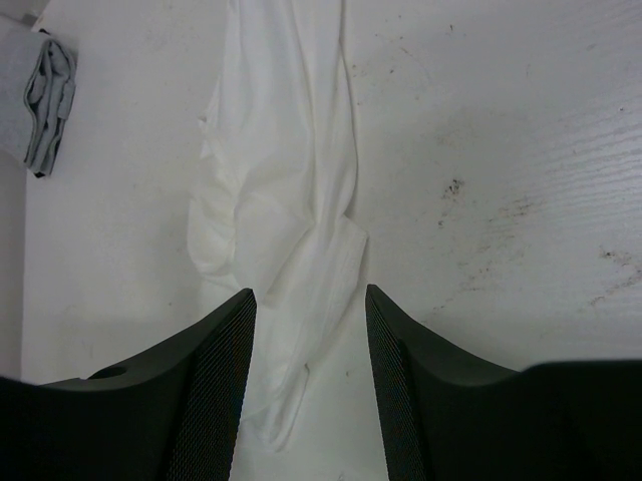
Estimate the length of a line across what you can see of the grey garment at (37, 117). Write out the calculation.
Real size ≈ 18.4 cm
Opposite edges: (37, 33), (37, 174)
Apparent size = 174 - 33 = 141 px
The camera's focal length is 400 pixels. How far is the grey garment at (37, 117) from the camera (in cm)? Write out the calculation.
Distance = focal length × real size / apparent size = 400 × 18.4 / 141 = 52.2 cm
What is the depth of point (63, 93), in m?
0.52
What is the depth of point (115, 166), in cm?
42.8
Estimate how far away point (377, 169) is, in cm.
21.5
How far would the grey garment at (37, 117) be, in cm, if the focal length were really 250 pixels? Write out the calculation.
Distance = focal length × real size / apparent size = 250 × 18.4 / 141 = 32.6 cm
